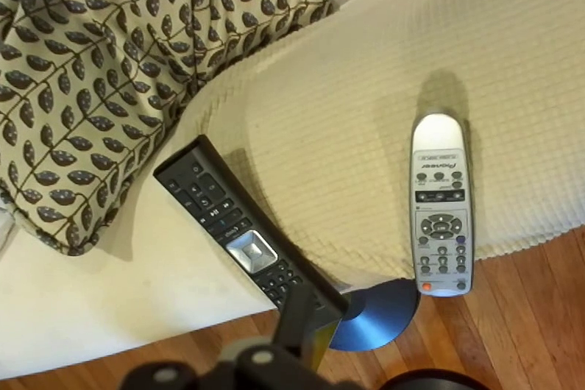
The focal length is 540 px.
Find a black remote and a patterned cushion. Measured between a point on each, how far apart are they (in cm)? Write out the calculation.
Black remote: at (195, 176), depth ~ 40.1 cm
Patterned cushion: at (45, 73), depth ~ 43.9 cm
Offset across the image ~ 16.0 cm
Depth offset = 43.9 - 40.1 = 3.8 cm
Straight-line distance = sqrt(offset across the image**2 + depth offset**2) = sqrt(16.0**2 + 3.8**2) = 16.4 cm
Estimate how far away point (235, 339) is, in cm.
134.9
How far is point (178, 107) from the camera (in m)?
0.53
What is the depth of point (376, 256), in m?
0.44
